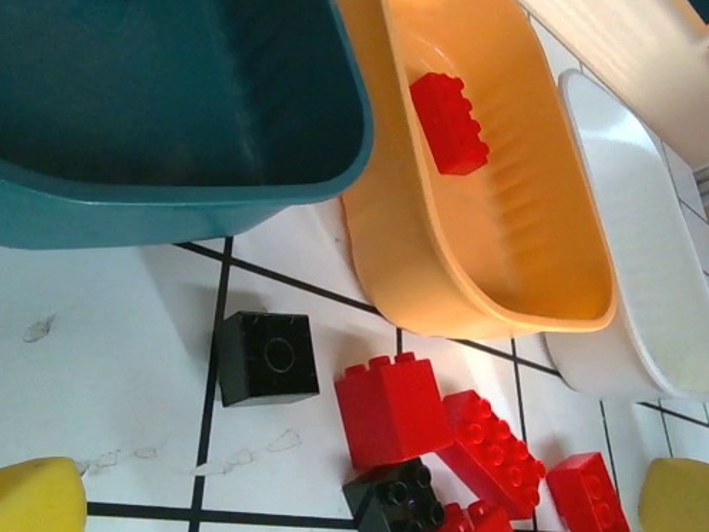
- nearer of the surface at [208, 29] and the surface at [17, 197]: surface at [17, 197]
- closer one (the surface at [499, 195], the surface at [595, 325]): surface at [595, 325]
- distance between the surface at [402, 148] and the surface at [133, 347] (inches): 5.4
